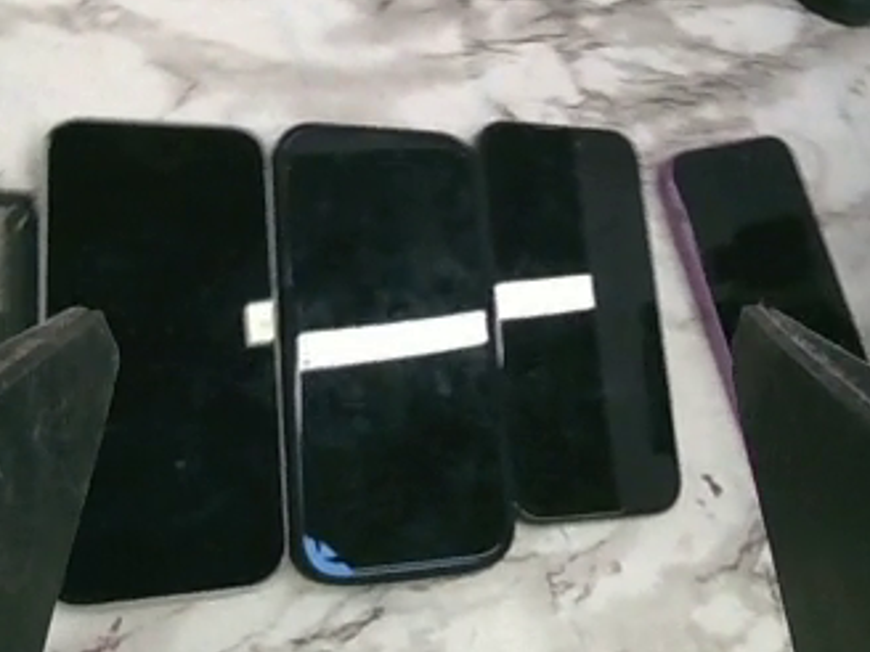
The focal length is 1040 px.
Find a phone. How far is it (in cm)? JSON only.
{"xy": [388, 351], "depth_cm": 34.4}
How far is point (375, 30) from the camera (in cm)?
39.5
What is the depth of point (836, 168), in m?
0.48
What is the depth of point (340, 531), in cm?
32.1
